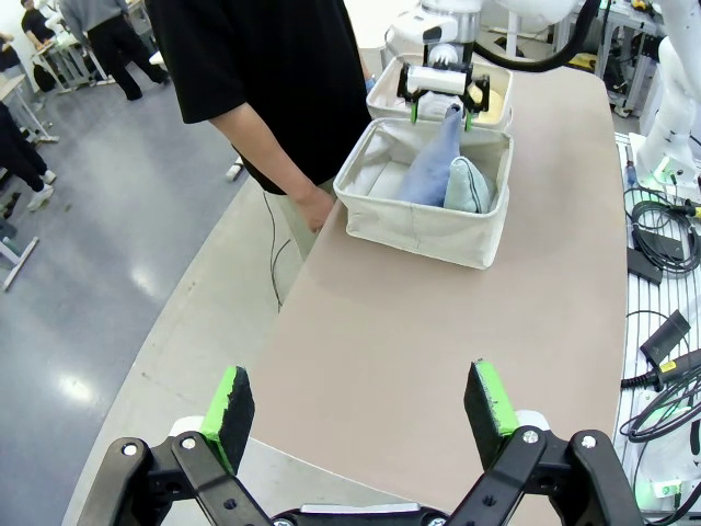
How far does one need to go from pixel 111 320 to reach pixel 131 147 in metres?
1.529

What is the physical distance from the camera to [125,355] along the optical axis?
5.557 feet

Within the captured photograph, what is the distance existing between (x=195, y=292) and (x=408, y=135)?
141.7 cm

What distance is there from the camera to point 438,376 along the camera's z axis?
584 mm

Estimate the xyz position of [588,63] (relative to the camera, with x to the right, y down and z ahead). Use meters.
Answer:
(1.703, -1.456, 2.198)

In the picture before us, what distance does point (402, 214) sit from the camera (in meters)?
0.630

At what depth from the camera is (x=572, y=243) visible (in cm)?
66.3

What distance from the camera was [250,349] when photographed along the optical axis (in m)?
1.605

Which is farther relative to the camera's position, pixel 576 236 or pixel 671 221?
pixel 671 221

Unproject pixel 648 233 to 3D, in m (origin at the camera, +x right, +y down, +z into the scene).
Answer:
(0.740, -0.083, 0.783)

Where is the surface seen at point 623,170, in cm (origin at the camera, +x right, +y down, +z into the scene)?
(76.9, -27.2, 90.4)

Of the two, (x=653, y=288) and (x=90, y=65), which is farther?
(x=90, y=65)

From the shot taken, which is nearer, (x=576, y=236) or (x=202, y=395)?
(x=576, y=236)

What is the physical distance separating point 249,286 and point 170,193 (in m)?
0.969

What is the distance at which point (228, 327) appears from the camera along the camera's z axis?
1.677 metres

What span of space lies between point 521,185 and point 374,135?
12.56 inches

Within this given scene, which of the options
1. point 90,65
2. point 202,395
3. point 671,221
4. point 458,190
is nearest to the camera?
point 458,190

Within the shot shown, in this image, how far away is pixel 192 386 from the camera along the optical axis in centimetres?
155.1

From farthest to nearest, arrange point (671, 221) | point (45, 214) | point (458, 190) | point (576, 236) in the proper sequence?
point (45, 214)
point (671, 221)
point (576, 236)
point (458, 190)

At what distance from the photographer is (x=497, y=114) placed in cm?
73.7

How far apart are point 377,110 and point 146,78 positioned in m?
3.653

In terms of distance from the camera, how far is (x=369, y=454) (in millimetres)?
538

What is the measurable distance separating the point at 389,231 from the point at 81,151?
3.372 meters
